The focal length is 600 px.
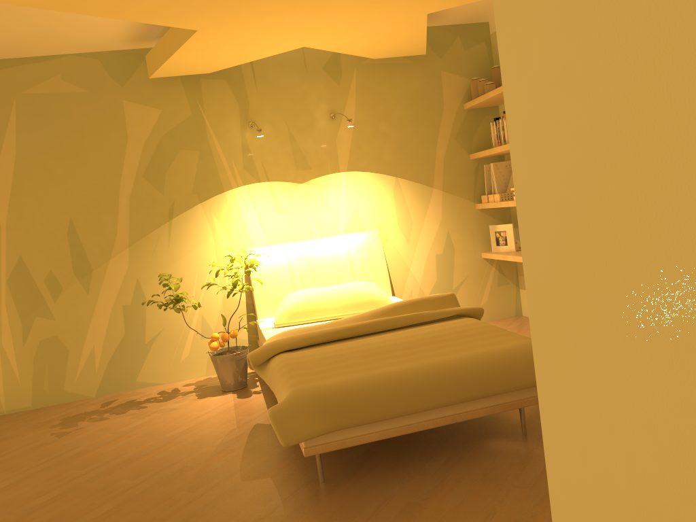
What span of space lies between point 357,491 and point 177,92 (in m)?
3.15

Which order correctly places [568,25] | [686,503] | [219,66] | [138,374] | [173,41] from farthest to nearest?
[138,374], [219,66], [173,41], [568,25], [686,503]

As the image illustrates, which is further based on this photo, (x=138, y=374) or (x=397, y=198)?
(x=397, y=198)

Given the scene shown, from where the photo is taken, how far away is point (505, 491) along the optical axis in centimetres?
218

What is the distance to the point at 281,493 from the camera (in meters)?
2.41

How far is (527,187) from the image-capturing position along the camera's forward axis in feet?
2.56

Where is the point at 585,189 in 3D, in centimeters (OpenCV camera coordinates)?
(26, -8, 66)

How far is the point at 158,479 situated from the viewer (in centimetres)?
271

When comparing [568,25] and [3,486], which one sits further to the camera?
[3,486]

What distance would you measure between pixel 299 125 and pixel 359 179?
0.62 meters

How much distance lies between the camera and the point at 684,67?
504mm

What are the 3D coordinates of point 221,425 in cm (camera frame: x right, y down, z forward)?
(-70, 91, 333)

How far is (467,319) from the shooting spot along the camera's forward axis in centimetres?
316

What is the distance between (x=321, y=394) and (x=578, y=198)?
5.72 ft

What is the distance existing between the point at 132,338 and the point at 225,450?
67.9 inches

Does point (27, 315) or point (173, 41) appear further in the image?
point (27, 315)

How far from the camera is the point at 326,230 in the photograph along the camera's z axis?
15.2 ft

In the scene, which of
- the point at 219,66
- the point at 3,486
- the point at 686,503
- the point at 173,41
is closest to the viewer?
the point at 686,503

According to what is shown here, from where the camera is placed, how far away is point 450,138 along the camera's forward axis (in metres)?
4.80

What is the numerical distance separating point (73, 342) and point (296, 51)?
2.66 meters

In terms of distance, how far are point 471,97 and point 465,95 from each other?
0.06 m

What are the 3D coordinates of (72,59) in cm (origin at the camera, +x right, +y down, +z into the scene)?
(-190, -139, 416)

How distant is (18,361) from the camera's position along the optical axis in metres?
4.19
